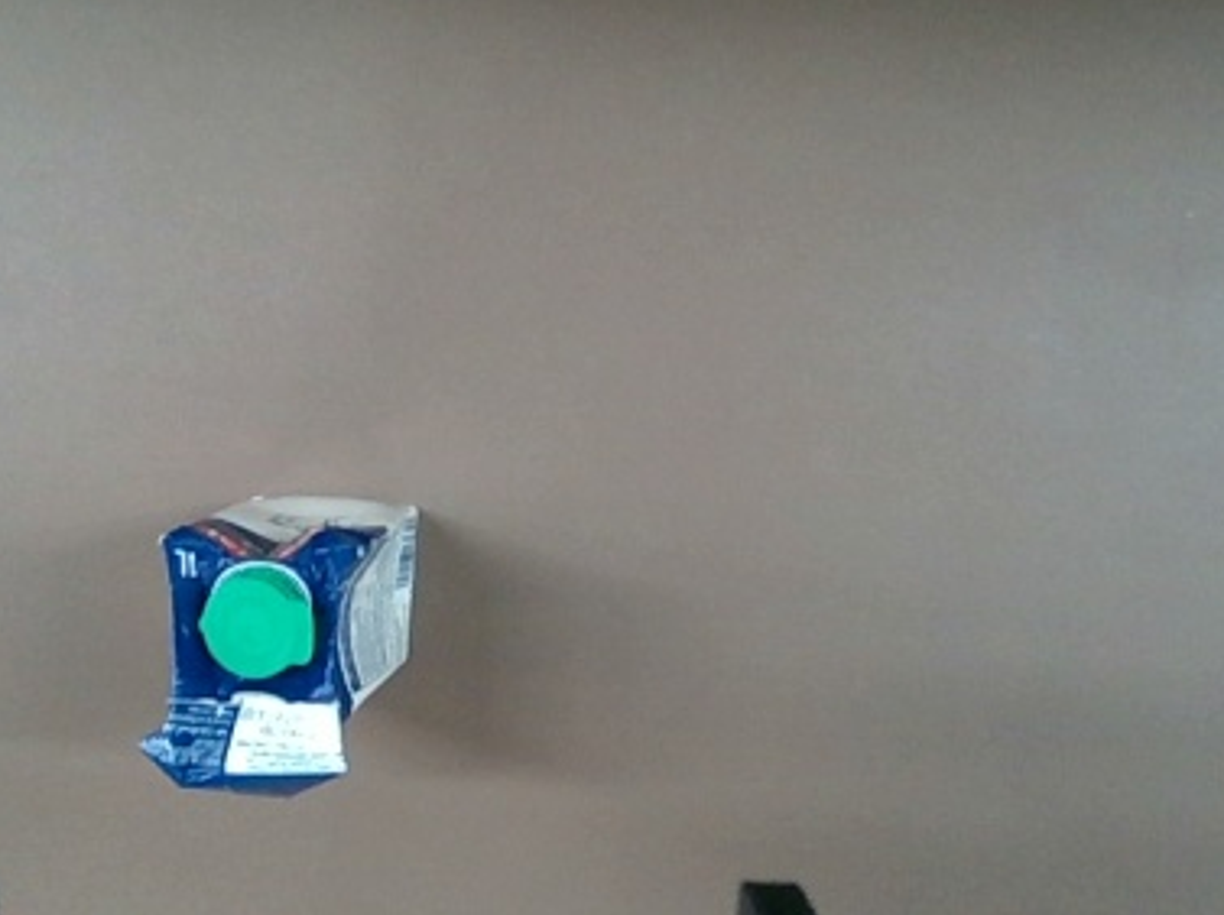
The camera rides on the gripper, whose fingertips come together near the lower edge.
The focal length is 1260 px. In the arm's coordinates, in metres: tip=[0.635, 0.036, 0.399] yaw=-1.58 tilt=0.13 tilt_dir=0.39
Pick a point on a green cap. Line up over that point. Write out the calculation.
Green cap: pixel (254, 614)
Spot straight below the gripper: (476, 592)
Offset right in the image: about -0.058 m
Offset up in the image: about 0.014 m
Image right, in the arm's axes = (cos(yaw), sin(yaw)) = (cos(-1.58), sin(-1.58)) = (-0.009, -1.000)
Image up, in the arm's axes = (-sin(yaw), cos(yaw)) = (1.000, -0.009)
Move = offset right * image right + offset up * image up = -0.058 * (-0.009, -1.000) + 0.014 * (1.000, -0.009) = (0.015, 0.058) m
Goal = tip + move = (0.635, 0.036) + (0.015, 0.058) = (0.650, 0.094) m
Length of the move = sqrt(0.015^2 + 0.058^2) = 0.060 m
Lined up to begin with (within 0.02 m)? 0.060 >= 0.02, so no
